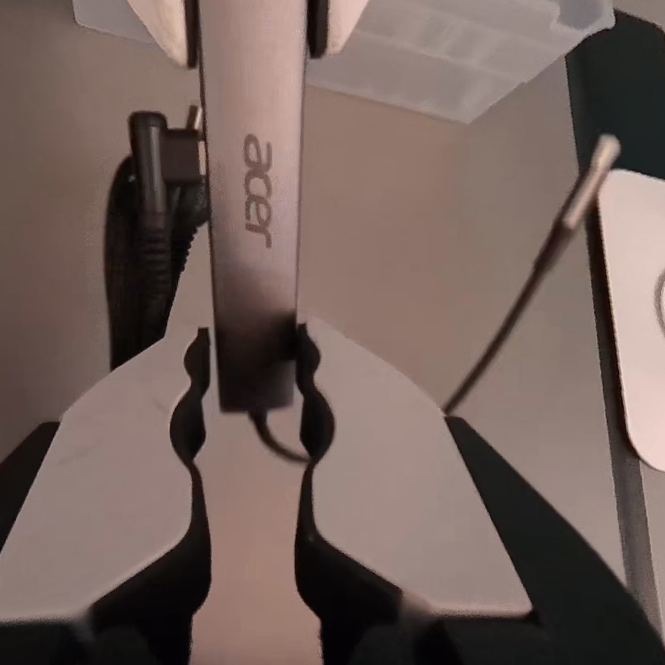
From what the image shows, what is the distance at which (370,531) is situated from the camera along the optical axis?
0.074 meters

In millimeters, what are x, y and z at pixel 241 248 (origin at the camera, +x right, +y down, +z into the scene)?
(-22, -19, 117)

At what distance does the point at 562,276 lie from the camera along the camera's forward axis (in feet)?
1.277

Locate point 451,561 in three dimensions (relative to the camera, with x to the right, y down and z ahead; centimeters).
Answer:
(1.5, 3.1, 7.1)

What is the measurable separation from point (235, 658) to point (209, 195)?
0.224m

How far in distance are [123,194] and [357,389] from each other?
0.071 metres

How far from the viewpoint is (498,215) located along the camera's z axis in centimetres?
38.0

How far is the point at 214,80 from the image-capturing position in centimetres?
10.2

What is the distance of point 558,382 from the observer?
36.2 cm

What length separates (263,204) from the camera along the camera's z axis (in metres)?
0.114

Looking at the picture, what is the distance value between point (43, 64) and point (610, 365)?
405 mm

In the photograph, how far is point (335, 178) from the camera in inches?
13.08

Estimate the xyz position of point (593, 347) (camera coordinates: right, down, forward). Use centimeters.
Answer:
(17.3, 1.2, 38.3)

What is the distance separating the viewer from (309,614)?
25.4 centimetres

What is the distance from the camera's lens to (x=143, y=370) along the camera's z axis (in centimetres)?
10.3
